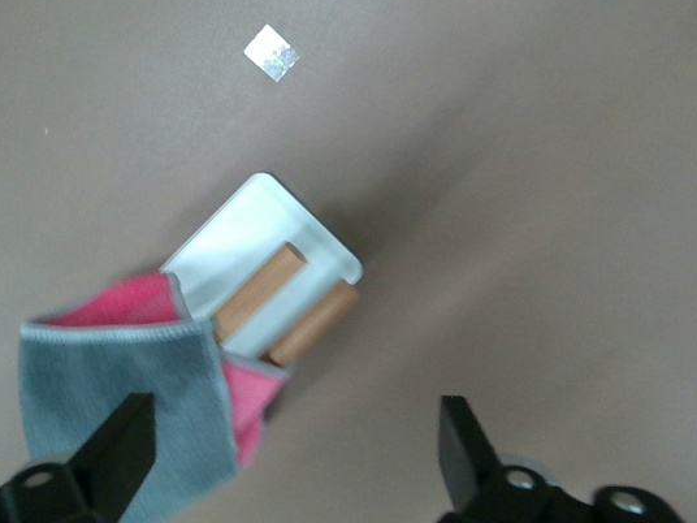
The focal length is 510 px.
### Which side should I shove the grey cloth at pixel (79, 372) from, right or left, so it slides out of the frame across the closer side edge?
right

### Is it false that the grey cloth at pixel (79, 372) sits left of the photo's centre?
no

